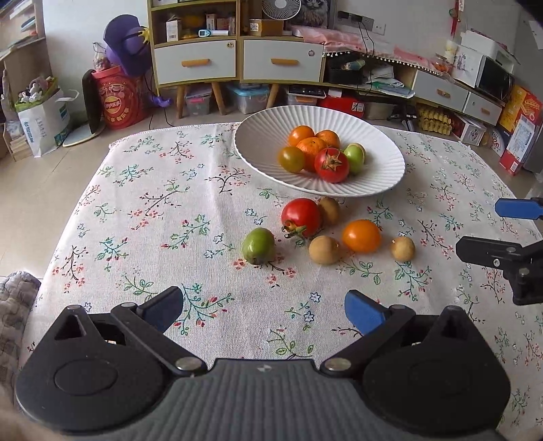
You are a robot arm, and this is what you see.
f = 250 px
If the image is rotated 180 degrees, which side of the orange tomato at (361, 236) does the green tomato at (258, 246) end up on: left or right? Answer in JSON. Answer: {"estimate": "right"}
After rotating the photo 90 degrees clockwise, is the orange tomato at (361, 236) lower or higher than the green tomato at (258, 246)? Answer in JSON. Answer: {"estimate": "lower"}
